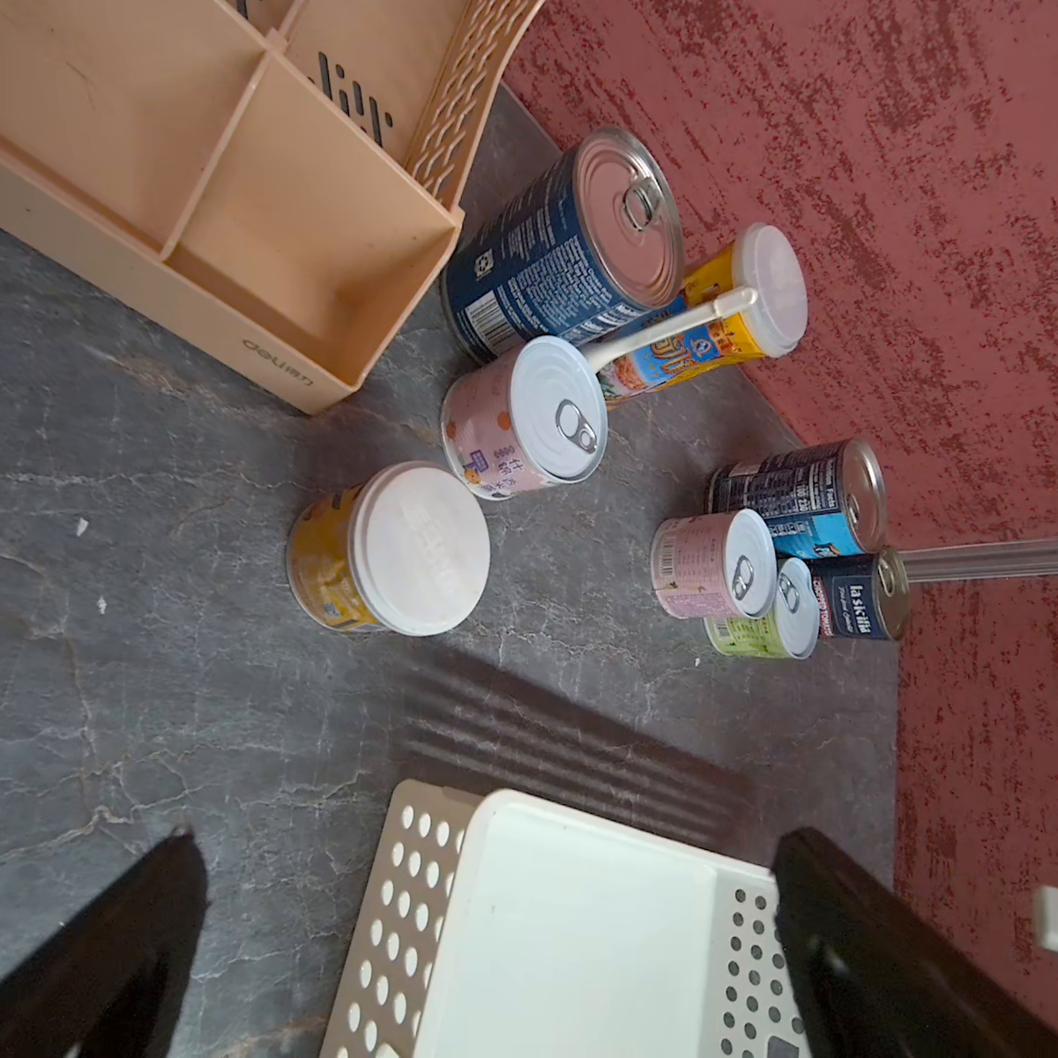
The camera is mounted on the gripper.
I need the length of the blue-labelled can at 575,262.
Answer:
13.7cm.
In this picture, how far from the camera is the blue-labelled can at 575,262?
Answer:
28.6cm.
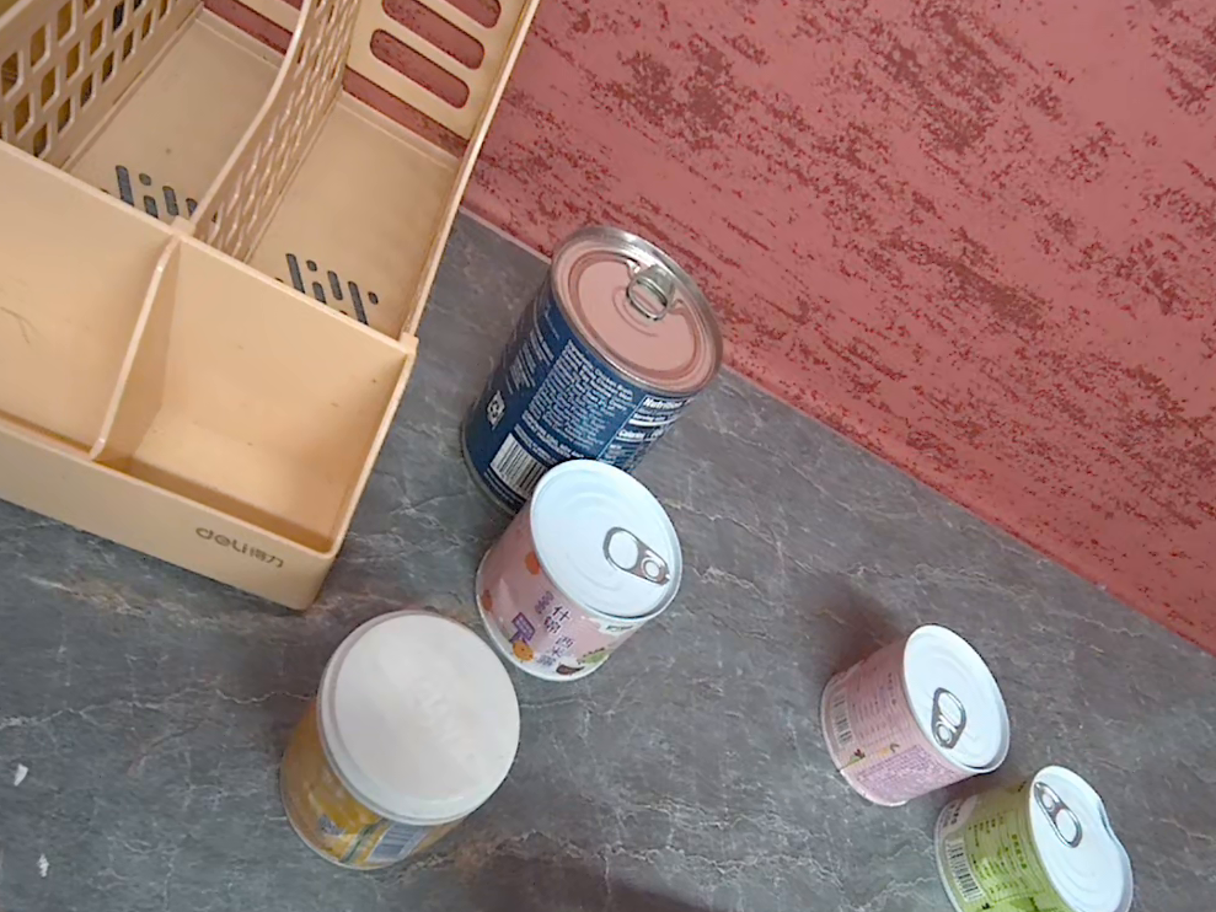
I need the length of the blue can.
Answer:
13.3cm.
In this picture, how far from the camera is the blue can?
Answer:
34.0cm.
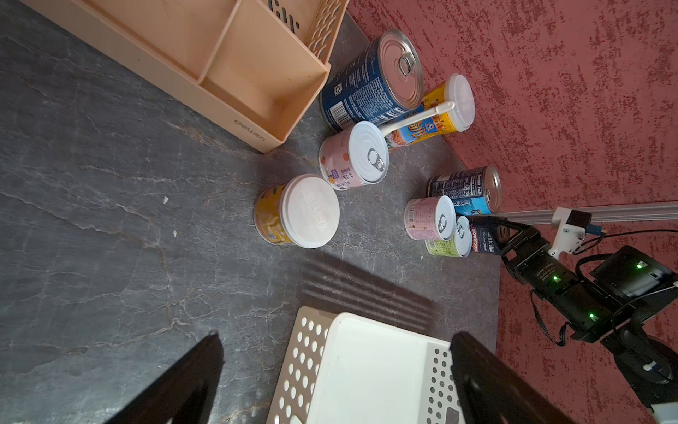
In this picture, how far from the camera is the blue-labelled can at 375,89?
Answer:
27.0cm.
